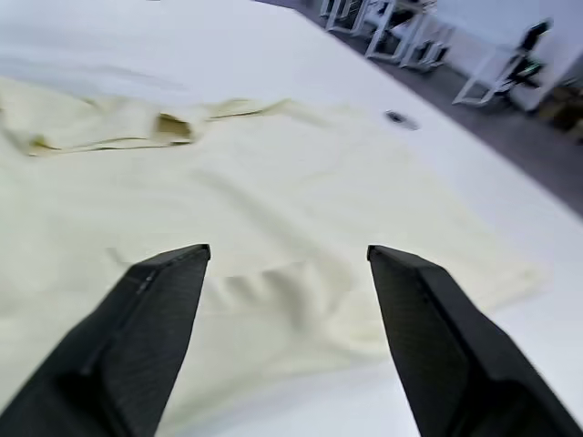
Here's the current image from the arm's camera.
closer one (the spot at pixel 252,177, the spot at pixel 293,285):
spot at pixel 293,285
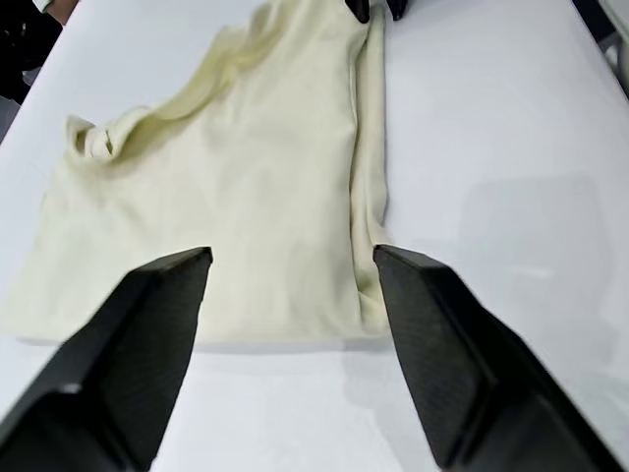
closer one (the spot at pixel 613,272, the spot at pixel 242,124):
spot at pixel 613,272
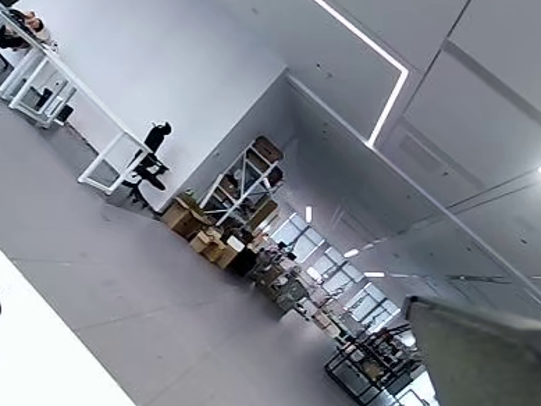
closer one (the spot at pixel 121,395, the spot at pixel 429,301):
spot at pixel 429,301
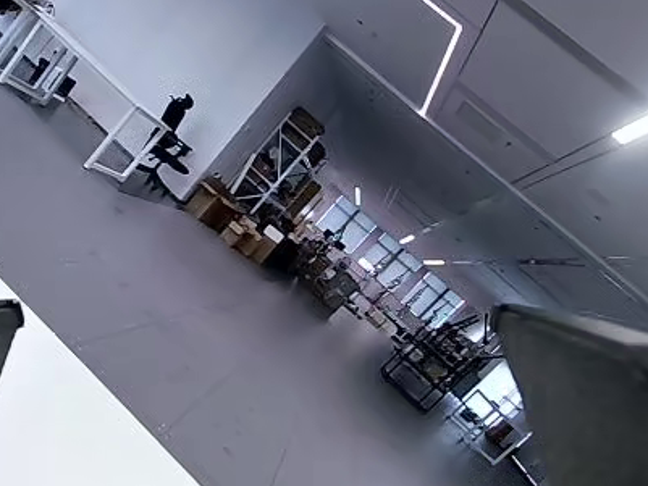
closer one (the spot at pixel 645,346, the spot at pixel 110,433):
spot at pixel 645,346
